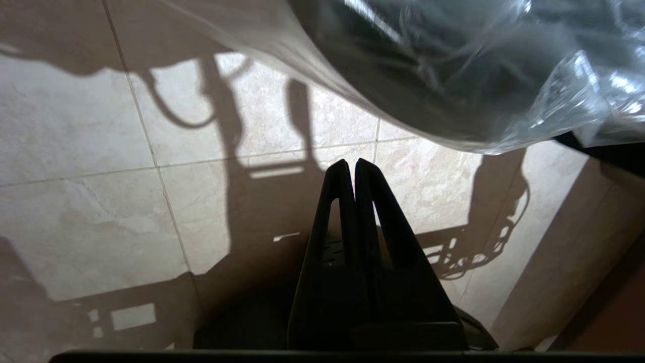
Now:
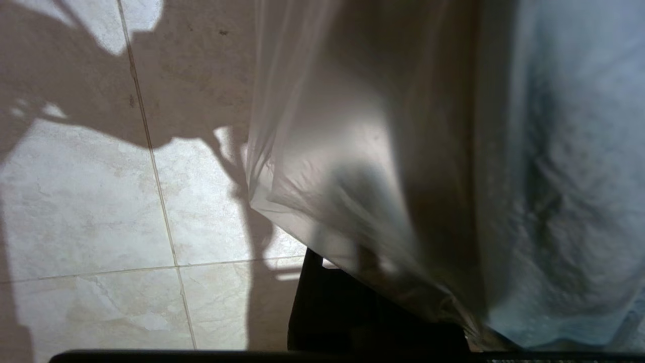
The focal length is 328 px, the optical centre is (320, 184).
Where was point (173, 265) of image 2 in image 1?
[153, 166]
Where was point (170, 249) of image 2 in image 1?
[149, 149]
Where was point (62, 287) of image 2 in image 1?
[52, 191]
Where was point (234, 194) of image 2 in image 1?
[202, 92]
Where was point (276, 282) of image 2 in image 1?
[250, 180]
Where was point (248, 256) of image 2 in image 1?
[221, 155]
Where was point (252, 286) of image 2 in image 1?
[228, 185]
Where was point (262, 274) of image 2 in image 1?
[236, 172]
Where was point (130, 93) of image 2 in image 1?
out of view
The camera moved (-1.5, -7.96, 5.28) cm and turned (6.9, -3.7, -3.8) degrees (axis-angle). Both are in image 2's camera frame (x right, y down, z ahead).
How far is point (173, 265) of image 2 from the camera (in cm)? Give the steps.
In image 1: (153, 166)
Lens distortion: small
Corrected for the turn = (153, 166) rotated by (-6.9, 3.7, 3.8) degrees = (179, 195)
Shift in y = 195 - 265 = -70 px
Pixels from centre = 195 - 184 = 11 px
Depth = (focal length · move down - pixels from centre · move ahead) / shift = (328 · (-7.96) - 11 · 5.28) / (-70) = (-2610.88 - 58.08) / (-70) = -2668.96 / (-70) = 38.1 cm
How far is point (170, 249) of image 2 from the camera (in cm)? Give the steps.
In image 1: (149, 149)
Lens distortion: small
Corrected for the turn = (149, 149) rotated by (-6.9, 3.7, 3.8) degrees = (178, 179)
Shift in y = 179 - 249 = -70 px
Pixels from centre = 179 - 184 = -5 px
Depth = (focal length · move down - pixels from centre · move ahead) / shift = (328 · (-7.96) - (-5) · 5.28) / (-70) = (-2610.88 - (-26.4)) / (-70) = -2584.48 / (-70) = 36.9 cm
